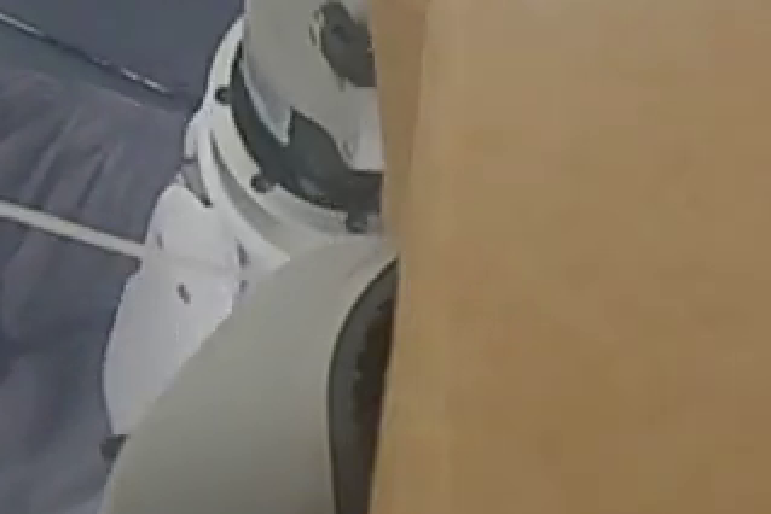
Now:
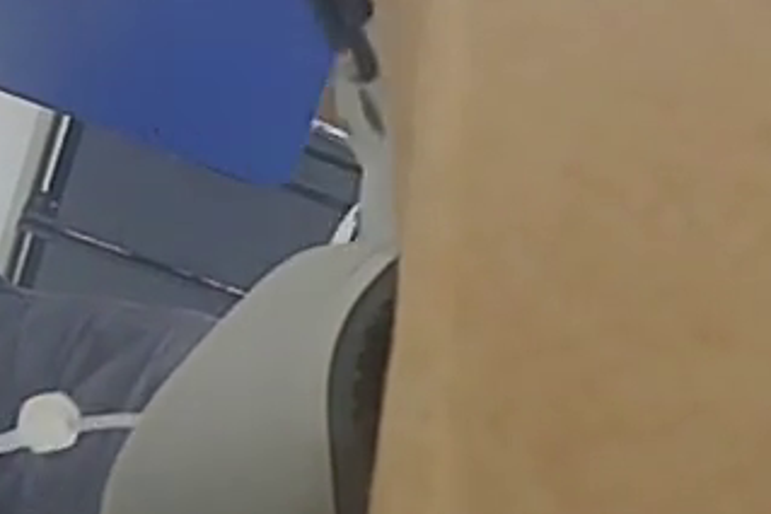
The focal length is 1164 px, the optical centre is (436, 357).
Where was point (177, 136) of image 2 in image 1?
out of view
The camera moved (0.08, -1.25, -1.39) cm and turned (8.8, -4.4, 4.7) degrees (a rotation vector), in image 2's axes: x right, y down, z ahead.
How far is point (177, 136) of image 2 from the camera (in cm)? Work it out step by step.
In image 1: out of view, so can't triangulate
Depth by eye ≈ 63.3 cm
